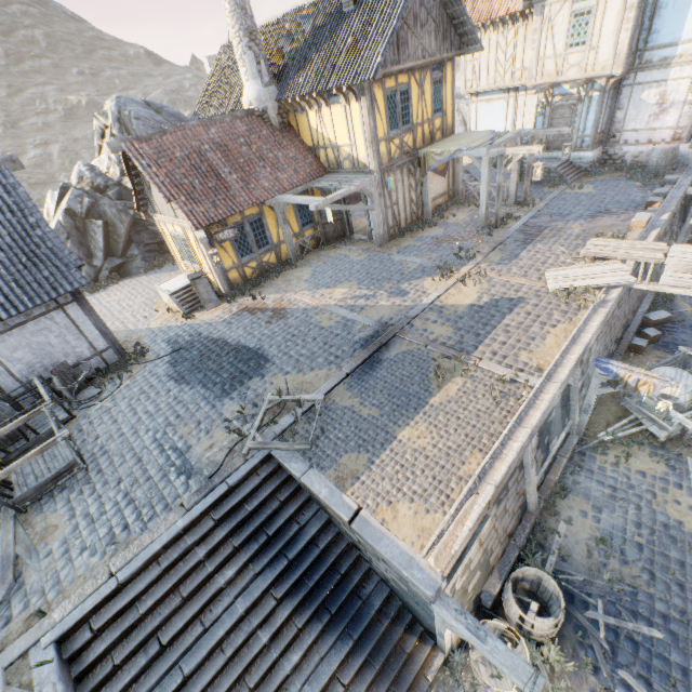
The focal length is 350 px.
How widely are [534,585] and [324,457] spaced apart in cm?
520

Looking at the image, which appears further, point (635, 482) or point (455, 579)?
point (635, 482)

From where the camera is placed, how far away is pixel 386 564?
20.0 ft

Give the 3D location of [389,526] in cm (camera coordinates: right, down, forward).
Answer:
(75, 308, 592)

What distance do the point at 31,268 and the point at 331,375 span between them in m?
8.43

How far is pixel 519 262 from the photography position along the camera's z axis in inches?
469

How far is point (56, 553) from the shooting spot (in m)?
6.67

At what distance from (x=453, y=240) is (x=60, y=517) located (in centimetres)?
1490

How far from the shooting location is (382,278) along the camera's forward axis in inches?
507

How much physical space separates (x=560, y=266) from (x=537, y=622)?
9700 millimetres

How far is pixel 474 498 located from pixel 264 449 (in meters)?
4.32

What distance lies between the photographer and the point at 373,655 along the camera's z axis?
259 inches

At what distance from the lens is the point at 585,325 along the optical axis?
8.78m

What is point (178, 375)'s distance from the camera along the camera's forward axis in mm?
10484

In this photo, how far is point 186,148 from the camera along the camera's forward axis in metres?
12.6

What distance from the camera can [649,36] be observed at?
14352mm

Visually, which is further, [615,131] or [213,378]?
[615,131]

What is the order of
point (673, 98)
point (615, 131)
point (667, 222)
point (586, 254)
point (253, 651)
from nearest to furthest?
point (253, 651) → point (586, 254) → point (667, 222) → point (673, 98) → point (615, 131)

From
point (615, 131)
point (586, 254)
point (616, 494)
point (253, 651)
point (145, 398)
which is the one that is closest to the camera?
point (253, 651)

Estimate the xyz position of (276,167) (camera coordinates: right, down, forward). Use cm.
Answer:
(-287, -736, 1423)

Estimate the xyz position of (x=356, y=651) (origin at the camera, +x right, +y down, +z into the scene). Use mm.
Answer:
(194, 5756, 6520)

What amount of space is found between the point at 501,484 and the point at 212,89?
2282 cm
